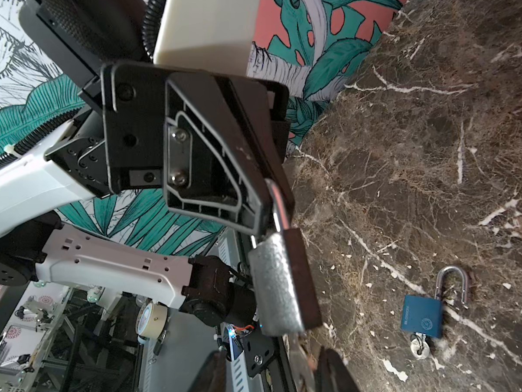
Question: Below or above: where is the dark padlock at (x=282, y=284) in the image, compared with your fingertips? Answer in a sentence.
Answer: In the image, the dark padlock at (x=282, y=284) is above the fingertips.

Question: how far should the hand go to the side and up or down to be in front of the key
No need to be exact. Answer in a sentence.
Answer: The offset is 5 cm to the right and 29 cm down.

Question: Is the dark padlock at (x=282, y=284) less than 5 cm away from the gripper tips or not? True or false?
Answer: True.

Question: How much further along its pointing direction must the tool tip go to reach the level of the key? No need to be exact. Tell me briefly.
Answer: 20 cm.

